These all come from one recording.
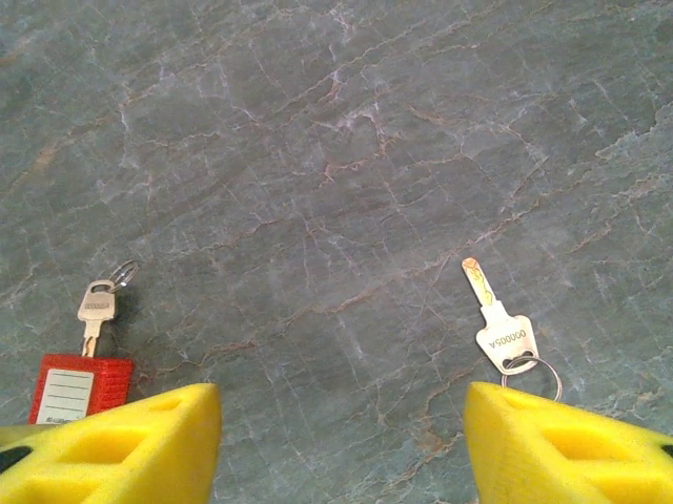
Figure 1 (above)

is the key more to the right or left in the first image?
left
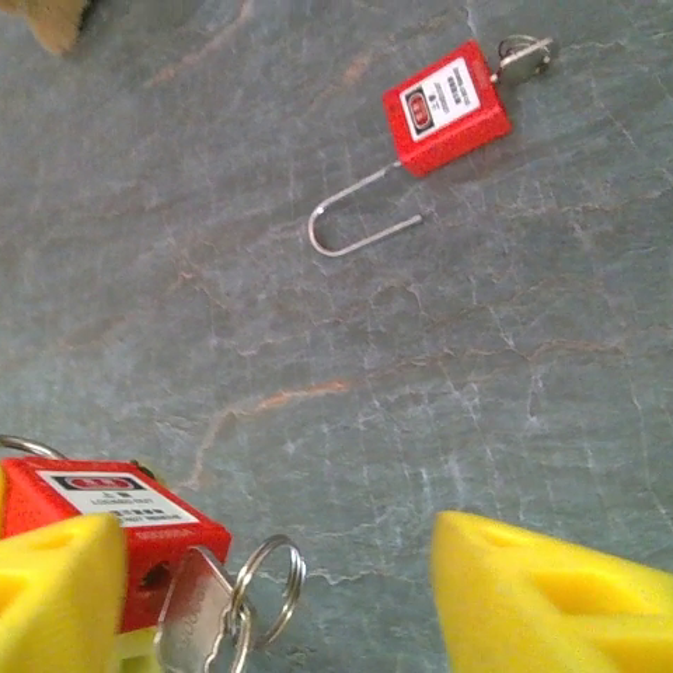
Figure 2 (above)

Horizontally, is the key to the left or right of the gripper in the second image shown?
left
